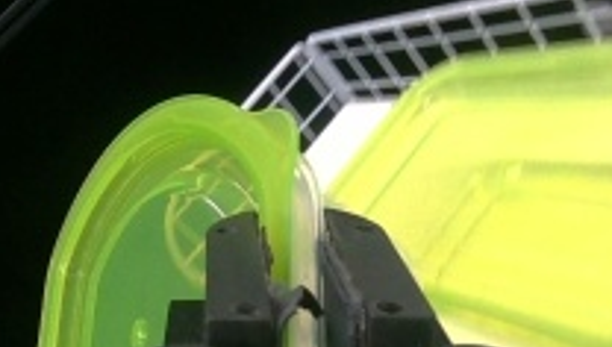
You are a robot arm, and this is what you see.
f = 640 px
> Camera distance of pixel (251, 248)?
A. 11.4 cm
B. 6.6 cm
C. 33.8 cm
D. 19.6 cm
A
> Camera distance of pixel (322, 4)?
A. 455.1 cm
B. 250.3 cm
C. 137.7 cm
C
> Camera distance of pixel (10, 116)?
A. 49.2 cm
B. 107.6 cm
B
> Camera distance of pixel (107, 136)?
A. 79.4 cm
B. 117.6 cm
B
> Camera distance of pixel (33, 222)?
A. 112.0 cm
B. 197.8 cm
A
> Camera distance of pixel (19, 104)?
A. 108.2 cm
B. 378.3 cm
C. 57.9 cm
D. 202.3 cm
A
